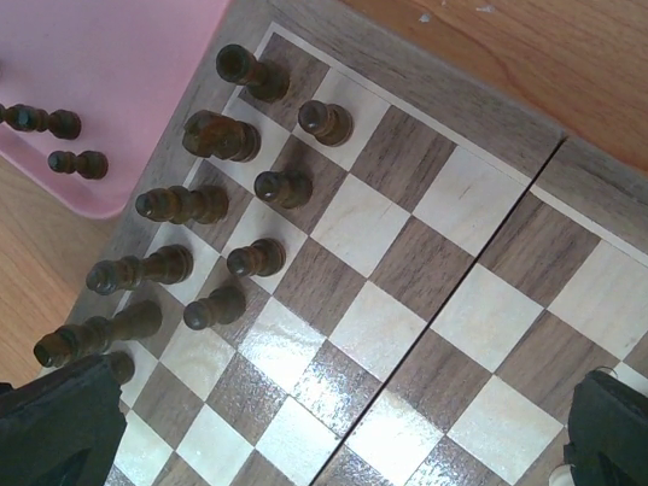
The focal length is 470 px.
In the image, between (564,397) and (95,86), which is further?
(95,86)

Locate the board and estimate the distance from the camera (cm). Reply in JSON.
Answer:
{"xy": [439, 93], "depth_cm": 17.0}

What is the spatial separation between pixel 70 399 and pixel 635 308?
0.538 feet

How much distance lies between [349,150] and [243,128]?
0.143 feet

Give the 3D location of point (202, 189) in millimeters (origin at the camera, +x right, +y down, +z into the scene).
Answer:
(-51, -22, 200)

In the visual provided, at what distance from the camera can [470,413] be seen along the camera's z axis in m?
0.18

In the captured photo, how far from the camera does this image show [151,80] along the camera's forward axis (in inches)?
9.44

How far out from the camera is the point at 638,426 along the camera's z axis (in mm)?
70

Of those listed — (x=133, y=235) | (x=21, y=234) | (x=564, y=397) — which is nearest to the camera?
(x=564, y=397)

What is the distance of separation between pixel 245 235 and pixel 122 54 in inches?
4.95

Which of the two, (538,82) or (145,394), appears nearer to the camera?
(538,82)

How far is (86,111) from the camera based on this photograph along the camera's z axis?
0.26 meters

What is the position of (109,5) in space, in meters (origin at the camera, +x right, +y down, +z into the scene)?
(-0.113, -0.125, 0.245)

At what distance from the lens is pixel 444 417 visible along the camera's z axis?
7.08 inches

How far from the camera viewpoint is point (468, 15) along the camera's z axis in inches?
7.37

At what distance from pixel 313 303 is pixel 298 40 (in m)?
0.11

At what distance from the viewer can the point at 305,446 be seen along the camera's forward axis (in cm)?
20.1

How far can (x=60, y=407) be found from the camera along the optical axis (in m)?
0.08
